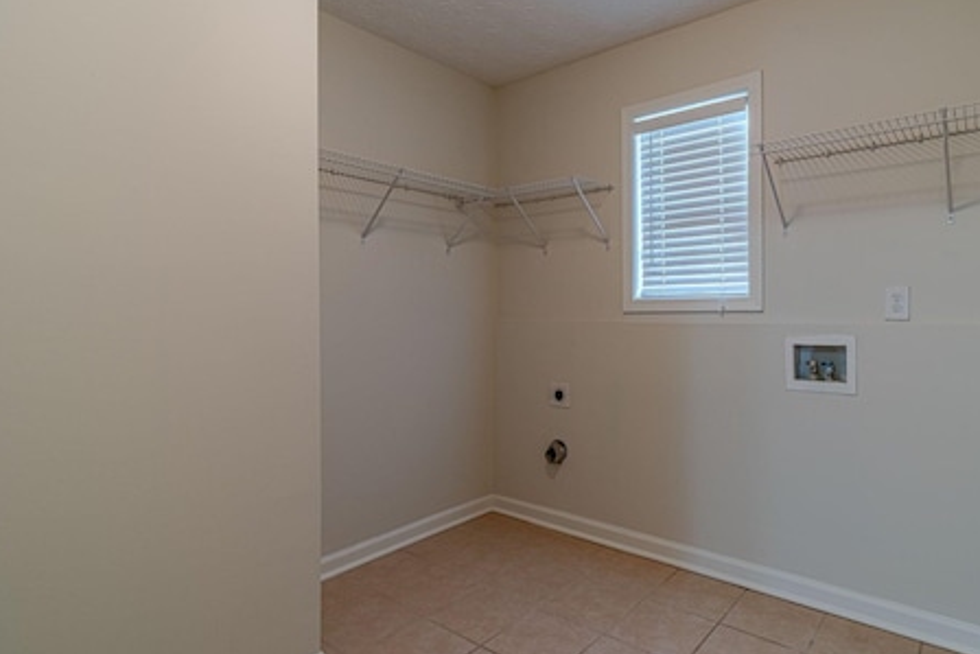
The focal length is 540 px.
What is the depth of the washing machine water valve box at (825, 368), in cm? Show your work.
Edge pixels: (786, 365), (855, 365)
True size ~ 26.4 cm
Size in pixels = 855 - 786 = 69 px
Distance = focal length * true size / size in pixels = 540 * 26.4 / 69 = 206.6 cm
